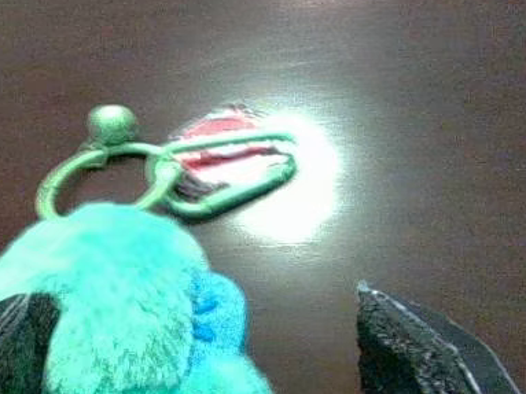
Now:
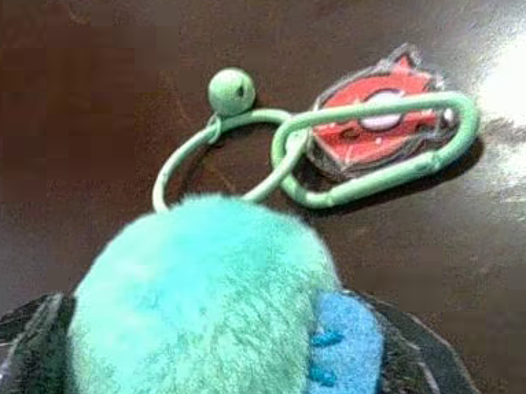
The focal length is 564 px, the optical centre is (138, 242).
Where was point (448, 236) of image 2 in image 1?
hidden
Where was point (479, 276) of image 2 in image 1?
hidden
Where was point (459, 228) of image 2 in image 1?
hidden
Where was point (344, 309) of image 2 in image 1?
moved
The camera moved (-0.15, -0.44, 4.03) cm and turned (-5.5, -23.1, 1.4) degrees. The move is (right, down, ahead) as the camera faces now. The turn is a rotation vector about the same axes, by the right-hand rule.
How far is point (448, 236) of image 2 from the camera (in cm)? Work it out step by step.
Match in image 1: hidden, so can't triangulate
Depth ≈ 10.9 cm
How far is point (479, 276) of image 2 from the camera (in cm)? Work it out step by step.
Match in image 1: hidden, so can't triangulate
Depth ≈ 10.3 cm
